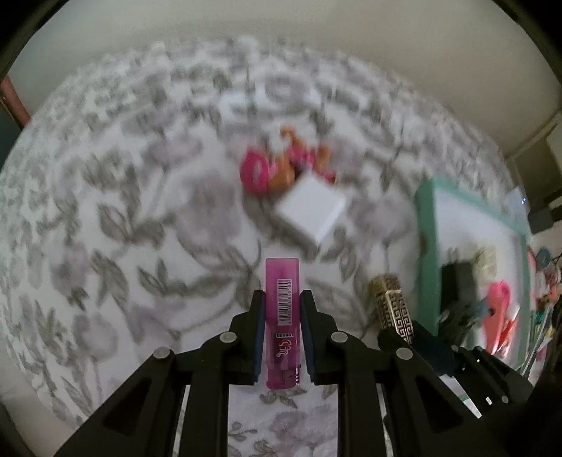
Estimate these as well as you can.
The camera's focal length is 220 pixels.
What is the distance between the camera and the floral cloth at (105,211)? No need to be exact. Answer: approximately 14 centimetres
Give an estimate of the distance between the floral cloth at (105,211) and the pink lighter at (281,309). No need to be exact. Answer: approximately 17 centimetres
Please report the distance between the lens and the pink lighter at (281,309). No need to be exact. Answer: approximately 11 centimetres
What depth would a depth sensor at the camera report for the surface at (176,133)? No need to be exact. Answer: approximately 17 centimetres
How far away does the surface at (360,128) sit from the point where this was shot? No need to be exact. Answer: approximately 20 centimetres
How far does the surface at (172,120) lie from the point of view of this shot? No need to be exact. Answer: approximately 18 centimetres
